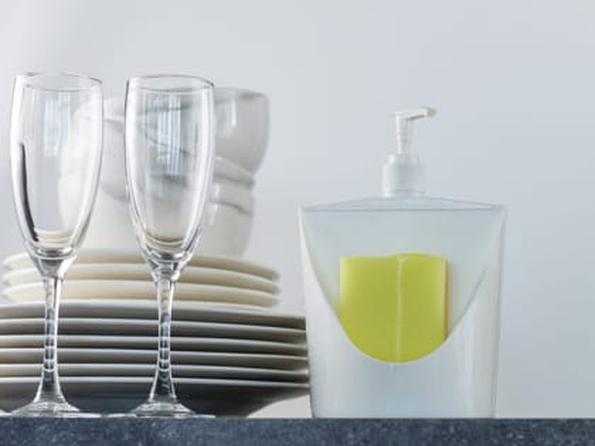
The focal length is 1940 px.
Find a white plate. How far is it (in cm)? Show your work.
Pixel: (136, 256)
Edges: (9, 256), (278, 273)
Size in pixels = √((278 - 9)² + (273 - 256)²) = 270 px
Actual size ≈ 19.3 cm
Depth = focal length × actual size / size in pixels = 1940 × 19.3 / 270 = 138.7 cm
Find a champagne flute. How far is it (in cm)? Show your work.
Pixel: (53, 196)
Edges: (47, 414), (58, 74)
Size in pixels = √((58 - 47)² + (414 - 74)²) = 340 px
Actual size ≈ 22.0 cm
Depth = focal length × actual size / size in pixels = 1940 × 22.0 / 340 = 125.5 cm
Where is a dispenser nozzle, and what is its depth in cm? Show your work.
Pixel: (404, 160)
Edges: (398, 194), (412, 109)
Size in pixels = √((412 - 398)² + (194 - 109)²) = 86 px
Actual size ≈ 6.0 cm
Depth = focal length × actual size / size in pixels = 1940 × 6.0 / 86 = 135.3 cm
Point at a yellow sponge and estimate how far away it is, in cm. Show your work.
Pixel: (394, 305)
Edges: (342, 264), (442, 341)
Size in pixels = √((442 - 342)² + (341 - 264)²) = 126 px
Actual size ≈ 8.4 cm
Depth = focal length × actual size / size in pixels = 1940 × 8.4 / 126 = 129.3 cm
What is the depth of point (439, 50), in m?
1.623
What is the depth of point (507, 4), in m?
1.622
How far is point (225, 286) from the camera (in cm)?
141.1
